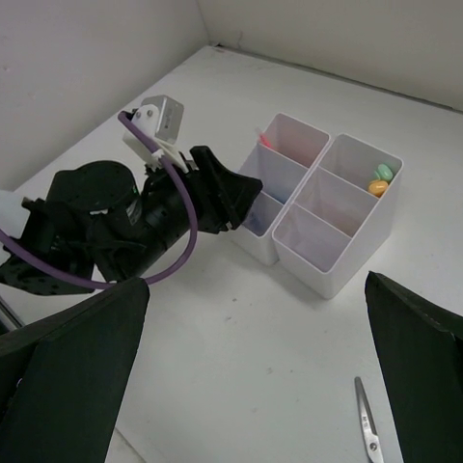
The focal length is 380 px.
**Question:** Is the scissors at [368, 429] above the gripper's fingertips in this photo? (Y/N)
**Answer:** N

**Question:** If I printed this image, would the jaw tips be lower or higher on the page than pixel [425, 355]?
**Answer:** higher

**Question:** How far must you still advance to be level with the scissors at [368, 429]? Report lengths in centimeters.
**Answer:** 1.6 cm

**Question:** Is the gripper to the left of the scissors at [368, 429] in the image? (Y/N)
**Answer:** Y

